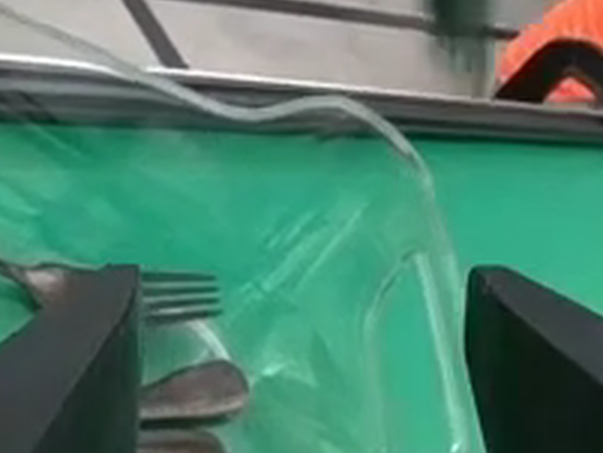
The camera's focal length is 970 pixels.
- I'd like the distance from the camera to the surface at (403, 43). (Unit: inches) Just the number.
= 111.9
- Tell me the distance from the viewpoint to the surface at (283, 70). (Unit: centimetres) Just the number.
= 233.9
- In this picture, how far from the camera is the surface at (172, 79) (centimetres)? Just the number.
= 45.4
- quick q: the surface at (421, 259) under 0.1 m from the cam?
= no
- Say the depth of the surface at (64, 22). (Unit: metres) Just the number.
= 1.983
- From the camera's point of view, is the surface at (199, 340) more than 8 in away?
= yes
